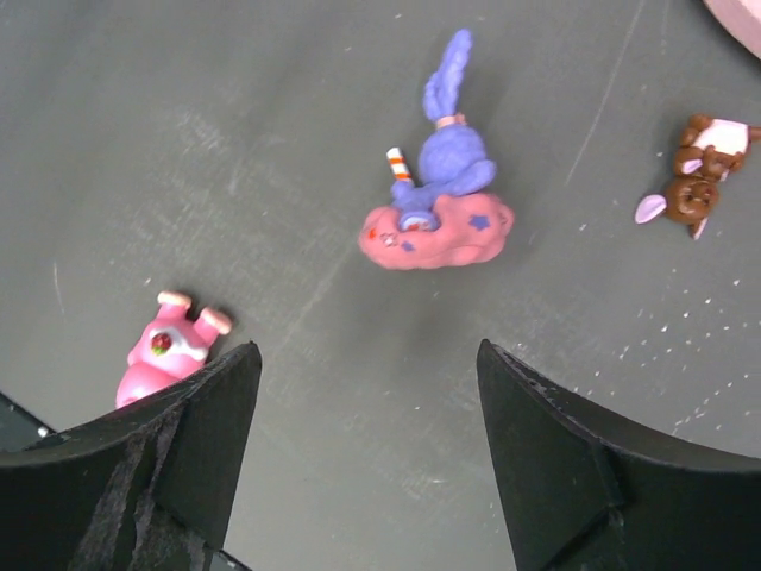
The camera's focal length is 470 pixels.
remaining stroke from the fingertips to the tiny brown figurine at (715, 145) (centimeters): 8.7
lateral correction for the tiny brown figurine at (715, 145): right
forward reach from the fingertips to the bunny at (456, 167) (centimeters): 7.5
lateral move to align with the bunny at (456, 167) (centimeters): 3.4 to the right
